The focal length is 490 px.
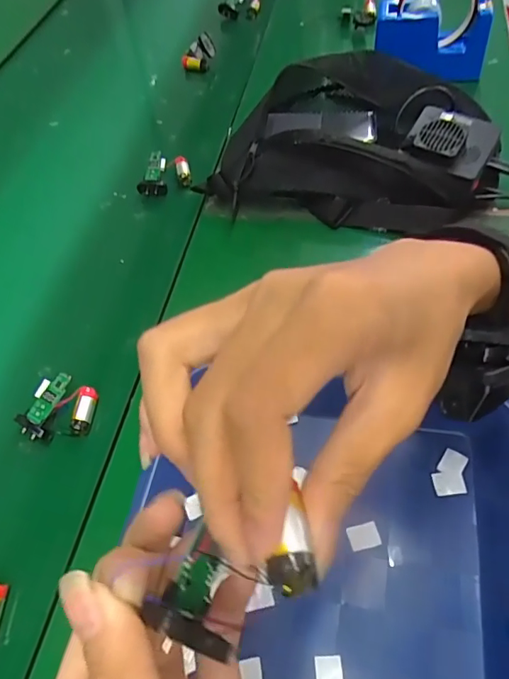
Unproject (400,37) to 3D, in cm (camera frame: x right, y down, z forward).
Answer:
(18.1, -37.5, 60.8)

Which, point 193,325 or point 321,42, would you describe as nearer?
point 193,325

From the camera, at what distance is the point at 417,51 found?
2.061 feet

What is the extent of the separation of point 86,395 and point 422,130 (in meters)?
0.384

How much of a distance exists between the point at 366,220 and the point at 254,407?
393 millimetres

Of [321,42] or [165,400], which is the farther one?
[321,42]

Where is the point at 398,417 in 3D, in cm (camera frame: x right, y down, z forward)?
(4.9, 2.7, 16.7)

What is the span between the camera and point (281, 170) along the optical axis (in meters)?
0.499

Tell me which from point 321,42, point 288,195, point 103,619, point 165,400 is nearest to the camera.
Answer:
point 103,619

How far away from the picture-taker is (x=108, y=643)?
13.2 cm

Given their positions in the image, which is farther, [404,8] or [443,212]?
[404,8]

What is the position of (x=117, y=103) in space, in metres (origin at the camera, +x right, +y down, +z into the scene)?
(-0.225, -0.388, 0.802)

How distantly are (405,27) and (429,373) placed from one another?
589 mm

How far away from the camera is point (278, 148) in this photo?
19.12 inches

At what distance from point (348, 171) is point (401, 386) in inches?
14.15

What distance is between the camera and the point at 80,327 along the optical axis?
1.505 ft

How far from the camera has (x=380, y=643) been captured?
290 millimetres

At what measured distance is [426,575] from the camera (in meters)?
0.308

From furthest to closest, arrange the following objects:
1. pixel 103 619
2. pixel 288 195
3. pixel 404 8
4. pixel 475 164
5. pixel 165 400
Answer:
pixel 404 8 → pixel 288 195 → pixel 475 164 → pixel 165 400 → pixel 103 619

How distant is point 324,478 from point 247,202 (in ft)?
1.320

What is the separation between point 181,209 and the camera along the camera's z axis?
0.545 m

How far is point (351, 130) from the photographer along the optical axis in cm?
52.3

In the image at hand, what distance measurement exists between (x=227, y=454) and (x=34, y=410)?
30.0 cm
